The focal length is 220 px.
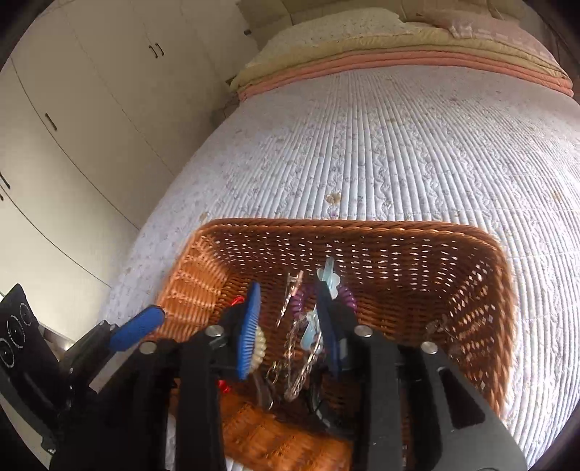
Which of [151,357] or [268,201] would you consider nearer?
[151,357]

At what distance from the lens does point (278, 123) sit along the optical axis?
0.503 metres

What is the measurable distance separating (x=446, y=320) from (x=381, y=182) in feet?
0.610

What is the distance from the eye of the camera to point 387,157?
0.287 meters

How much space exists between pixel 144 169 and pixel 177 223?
943 millimetres

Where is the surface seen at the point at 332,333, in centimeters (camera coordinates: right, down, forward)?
(1.8, 3.9, 8.3)

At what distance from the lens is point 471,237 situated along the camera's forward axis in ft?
0.371

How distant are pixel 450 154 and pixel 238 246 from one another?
31.3cm

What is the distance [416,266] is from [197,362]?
155 millimetres

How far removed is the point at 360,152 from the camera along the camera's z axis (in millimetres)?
316

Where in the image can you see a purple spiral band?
[344,295]

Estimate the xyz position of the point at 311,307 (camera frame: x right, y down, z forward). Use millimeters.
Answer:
(18, 58, 173)

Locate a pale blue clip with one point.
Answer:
(328, 275)

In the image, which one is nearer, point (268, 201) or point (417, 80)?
point (268, 201)

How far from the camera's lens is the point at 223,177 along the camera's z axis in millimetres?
428

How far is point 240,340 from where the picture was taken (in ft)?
0.269

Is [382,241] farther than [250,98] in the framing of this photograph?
No

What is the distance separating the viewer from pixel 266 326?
19.4cm

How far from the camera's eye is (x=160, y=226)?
420 millimetres

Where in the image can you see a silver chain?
(301, 359)
